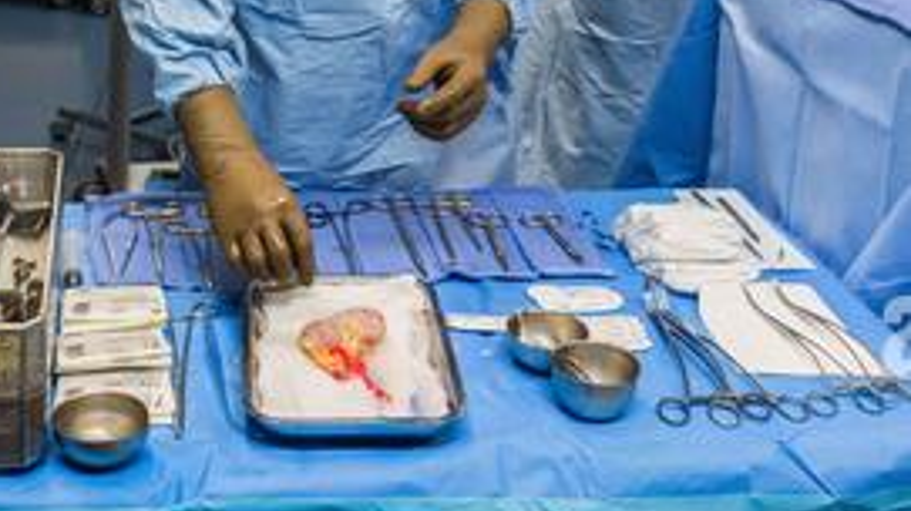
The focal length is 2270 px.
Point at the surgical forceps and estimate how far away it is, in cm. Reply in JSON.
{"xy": [721, 381], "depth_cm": 225.6}
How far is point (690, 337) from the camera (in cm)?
233.7
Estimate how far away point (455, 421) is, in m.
2.13
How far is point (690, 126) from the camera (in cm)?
295.4
